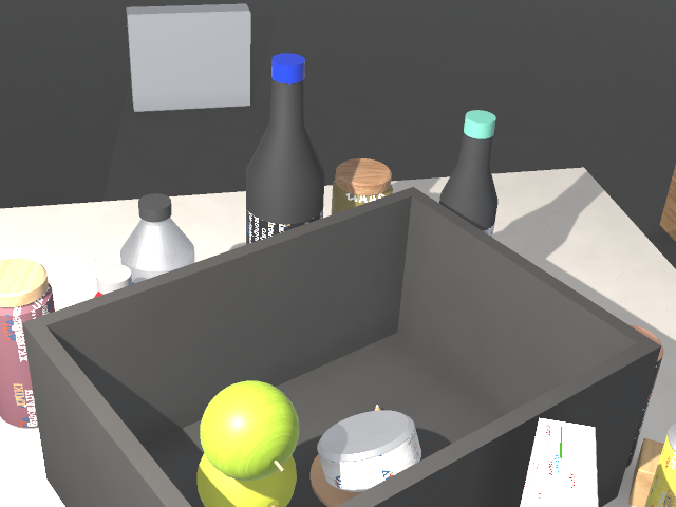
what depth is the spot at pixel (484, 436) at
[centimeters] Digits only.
68.6

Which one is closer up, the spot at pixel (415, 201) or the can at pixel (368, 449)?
can at pixel (368, 449)

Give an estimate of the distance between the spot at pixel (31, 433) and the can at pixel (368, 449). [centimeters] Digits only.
32.0

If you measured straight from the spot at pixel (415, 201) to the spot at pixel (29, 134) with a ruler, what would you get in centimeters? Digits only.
204.4

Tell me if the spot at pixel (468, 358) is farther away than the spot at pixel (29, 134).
no

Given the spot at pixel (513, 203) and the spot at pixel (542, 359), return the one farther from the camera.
spot at pixel (513, 203)

